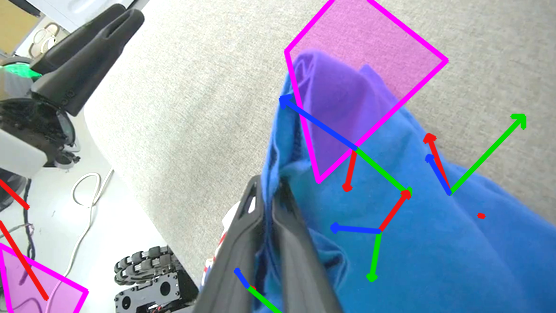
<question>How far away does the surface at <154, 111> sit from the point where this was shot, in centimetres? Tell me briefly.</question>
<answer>27.1 cm from the camera.</answer>
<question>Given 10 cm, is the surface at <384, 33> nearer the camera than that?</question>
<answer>No.</answer>
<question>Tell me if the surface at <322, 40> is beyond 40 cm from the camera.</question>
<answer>No.</answer>
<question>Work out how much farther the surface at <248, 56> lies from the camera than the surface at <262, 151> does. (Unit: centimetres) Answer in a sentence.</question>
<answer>Depth difference is 3.3 cm.</answer>
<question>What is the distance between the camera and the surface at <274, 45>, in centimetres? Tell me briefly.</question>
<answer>Approximately 22.3 cm.</answer>
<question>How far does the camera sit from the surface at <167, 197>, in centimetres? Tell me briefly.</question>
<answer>Around 23.3 cm.</answer>
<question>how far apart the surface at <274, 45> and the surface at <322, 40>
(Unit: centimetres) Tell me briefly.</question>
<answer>Looks like 4.7 cm.</answer>
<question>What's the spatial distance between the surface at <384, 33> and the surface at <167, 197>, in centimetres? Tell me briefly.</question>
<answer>Around 24.8 cm, point to point.</answer>
